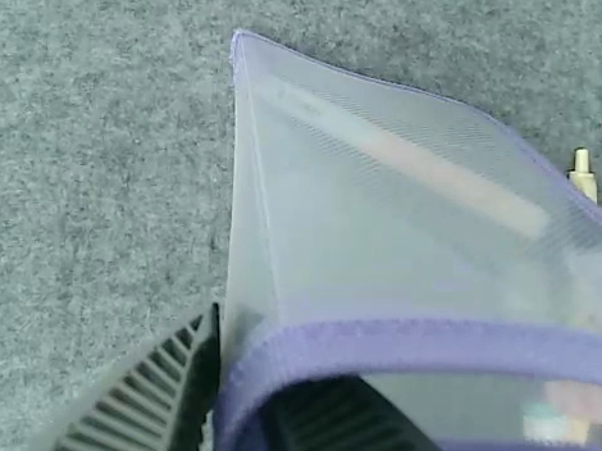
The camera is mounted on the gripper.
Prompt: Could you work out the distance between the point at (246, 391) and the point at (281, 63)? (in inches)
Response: 8.1 in

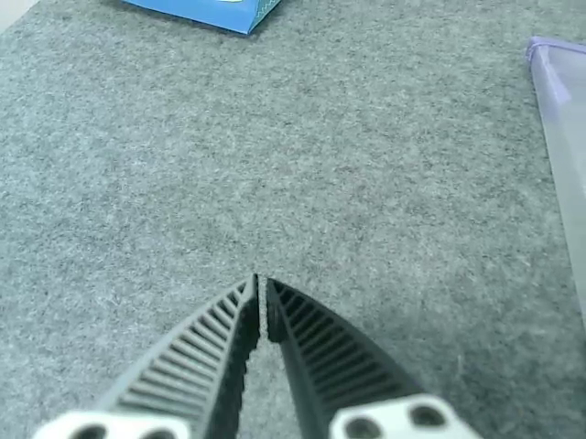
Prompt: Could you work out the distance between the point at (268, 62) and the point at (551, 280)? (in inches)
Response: 10.0 in

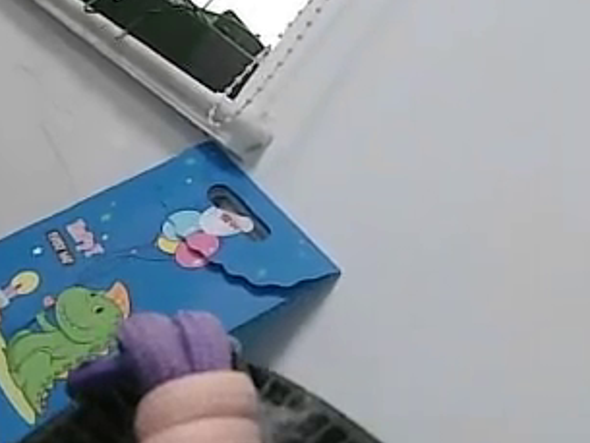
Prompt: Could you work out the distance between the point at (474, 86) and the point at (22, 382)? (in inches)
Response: 15.0 in

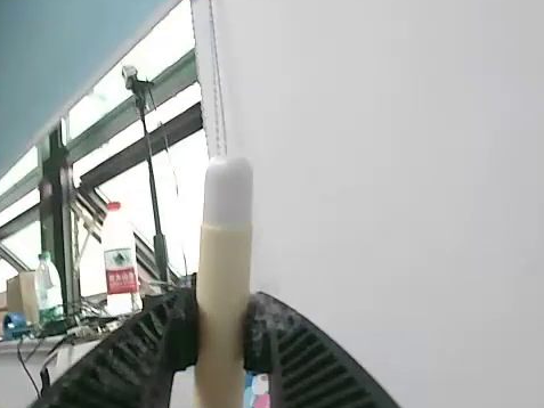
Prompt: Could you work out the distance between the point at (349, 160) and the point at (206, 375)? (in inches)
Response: 19.5 in

